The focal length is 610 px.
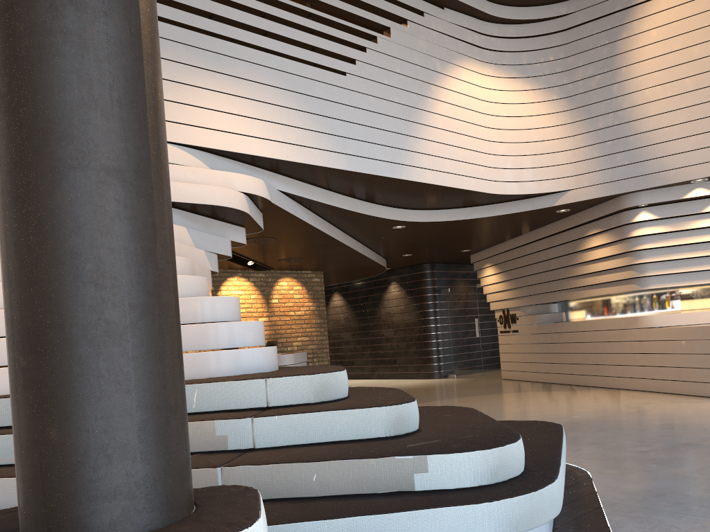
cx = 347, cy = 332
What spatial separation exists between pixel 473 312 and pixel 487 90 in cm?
611

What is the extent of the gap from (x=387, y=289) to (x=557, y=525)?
1199 cm

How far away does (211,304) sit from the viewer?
4.01 meters

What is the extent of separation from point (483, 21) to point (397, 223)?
2899 millimetres

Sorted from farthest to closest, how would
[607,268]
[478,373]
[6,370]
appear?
[478,373] → [607,268] → [6,370]

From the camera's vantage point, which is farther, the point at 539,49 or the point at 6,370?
the point at 539,49

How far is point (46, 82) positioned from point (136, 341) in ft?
1.83

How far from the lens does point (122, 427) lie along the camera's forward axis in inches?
50.0

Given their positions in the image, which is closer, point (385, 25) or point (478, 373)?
point (385, 25)

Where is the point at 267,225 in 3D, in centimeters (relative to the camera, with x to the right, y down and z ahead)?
(-96, -129, 738)

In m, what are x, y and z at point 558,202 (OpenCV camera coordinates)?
(2.91, -1.79, 8.44)

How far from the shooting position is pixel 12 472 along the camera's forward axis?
3035 millimetres

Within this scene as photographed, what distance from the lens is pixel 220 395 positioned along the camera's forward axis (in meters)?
3.36

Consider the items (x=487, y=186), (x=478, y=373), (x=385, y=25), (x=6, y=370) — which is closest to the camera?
(x=6, y=370)

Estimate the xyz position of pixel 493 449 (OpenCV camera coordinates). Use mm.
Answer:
(654, 531, 2751)

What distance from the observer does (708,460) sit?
4.44m

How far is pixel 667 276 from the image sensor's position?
27.6ft

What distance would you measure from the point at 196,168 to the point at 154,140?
421cm

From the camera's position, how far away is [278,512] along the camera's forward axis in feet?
8.55

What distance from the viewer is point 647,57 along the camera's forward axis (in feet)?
25.4

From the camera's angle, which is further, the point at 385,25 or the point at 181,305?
the point at 385,25

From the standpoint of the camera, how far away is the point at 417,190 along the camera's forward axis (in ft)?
25.4

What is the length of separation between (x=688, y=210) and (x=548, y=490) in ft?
21.9
